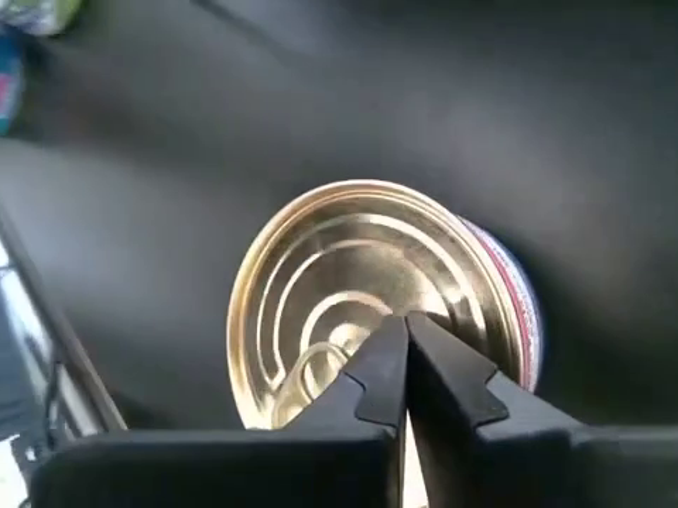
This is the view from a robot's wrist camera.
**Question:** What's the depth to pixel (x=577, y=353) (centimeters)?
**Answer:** The depth is 12.2 centimeters.

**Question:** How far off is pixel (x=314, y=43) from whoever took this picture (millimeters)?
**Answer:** Roughly 179 millimeters.

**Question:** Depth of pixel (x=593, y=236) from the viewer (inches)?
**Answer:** Roughly 4.7 inches.

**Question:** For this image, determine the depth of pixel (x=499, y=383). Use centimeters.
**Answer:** Depth: 6.9 centimeters.

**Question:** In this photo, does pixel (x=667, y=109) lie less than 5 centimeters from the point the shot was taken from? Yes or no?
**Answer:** No

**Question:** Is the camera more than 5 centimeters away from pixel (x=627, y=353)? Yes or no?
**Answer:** Yes

